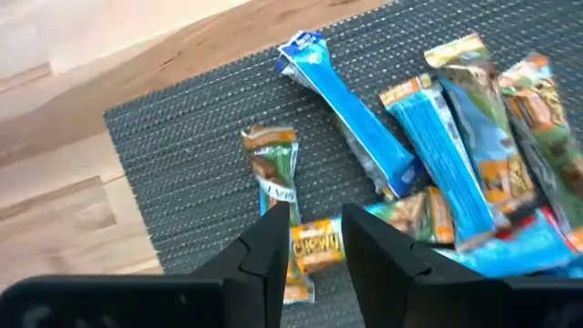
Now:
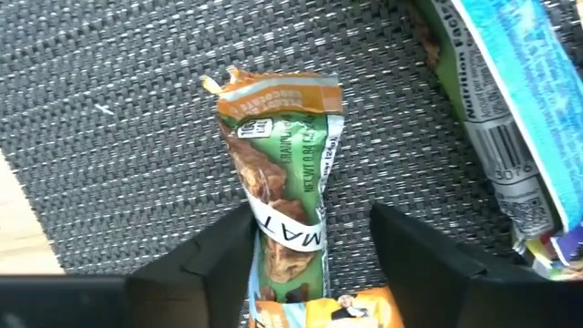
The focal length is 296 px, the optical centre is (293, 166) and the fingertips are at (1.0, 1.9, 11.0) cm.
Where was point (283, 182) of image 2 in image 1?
[275, 171]
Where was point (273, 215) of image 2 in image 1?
[271, 185]
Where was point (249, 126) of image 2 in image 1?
[259, 149]
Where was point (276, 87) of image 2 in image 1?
[269, 132]
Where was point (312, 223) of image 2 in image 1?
[288, 187]
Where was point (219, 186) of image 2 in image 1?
[244, 183]
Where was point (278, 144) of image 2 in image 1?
[271, 155]
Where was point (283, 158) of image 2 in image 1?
[274, 161]
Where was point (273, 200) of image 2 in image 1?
[271, 178]
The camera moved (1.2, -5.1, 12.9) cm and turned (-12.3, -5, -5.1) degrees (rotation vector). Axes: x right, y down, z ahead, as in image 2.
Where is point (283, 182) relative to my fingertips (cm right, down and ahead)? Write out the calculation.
Match in image 1: (275, 171)
Lens distortion: small
With the camera's turn undone = (275, 171) rotated by (12.3, 5, 5.1) degrees = (303, 106)
Shift in y = 106 - 182 = -76 px
Pixels from centre = 106 - 166 = -60 px
Depth = (focal length * move down - pixels from centre * move ahead) / shift = (296 * (-5.1) - (-60) * 12.9) / (-76) = (-1509.6 - (-774)) / (-76) = -735.6 / (-76) = 9.7 cm
Right of the camera = (x - centre x) * depth / focal length = (283 - 293) * 9.7 / 296 = -0.3 cm
Down from the camera = (y - centre y) * depth / focal length = (182 - 166) * 9.7 / 296 = 0.5 cm
Offset = (right, down, depth) - fingertips = (-0.3, 0.5, 9.7) - (1.0, 1.9, 11.0) = (-1.3, -1.4, -1.3) cm
Would closing now pinch that exact spot? maybe
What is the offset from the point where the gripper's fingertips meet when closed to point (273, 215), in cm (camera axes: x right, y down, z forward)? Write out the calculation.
Match in image 1: (271, 185)
Lens distortion: small
With the camera's turn undone = (271, 185) rotated by (12.3, 5, 5.1) degrees = (298, 120)
Shift in y = 120 - 215 = -95 px
Pixels from centre = 120 - 166 = -46 px
Depth = (focal length * move down - pixels from centre * move ahead) / shift = (296 * (-5.1) - (-46) * 12.9) / (-95) = (-1509.6 - (-593.4)) / (-95) = -916.2 / (-95) = 9.6 cm
Right of the camera = (x - centre x) * depth / focal length = (273 - 293) * 9.6 / 296 = -0.6 cm
Down from the camera = (y - centre y) * depth / focal length = (215 - 166) * 9.6 / 296 = 1.6 cm
Offset = (right, down, depth) - fingertips = (-0.6, 1.6, 9.6) - (1.0, 1.9, 11.0) = (-1.6, -0.3, -1.4) cm
Would closing now pinch that exact spot? yes
